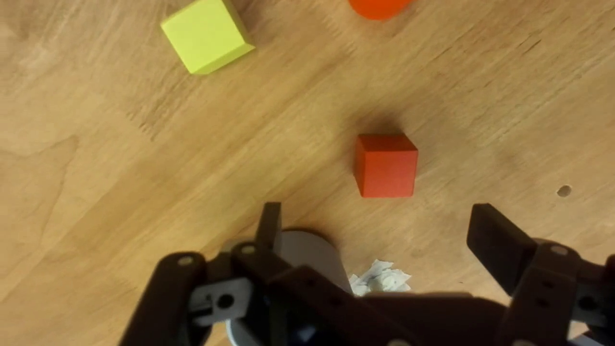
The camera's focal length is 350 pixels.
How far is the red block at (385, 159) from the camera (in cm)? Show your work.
Real size: about 4.1 cm
Opposite edges: (385, 134), (385, 197)
Apparent size = 197 - 134 = 63 px
Distance from the camera = focal length * real size / apparent size = 350 * 4.1 / 63 = 22.8 cm
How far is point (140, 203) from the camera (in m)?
0.251
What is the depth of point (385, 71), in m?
0.217
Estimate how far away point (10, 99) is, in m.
0.217
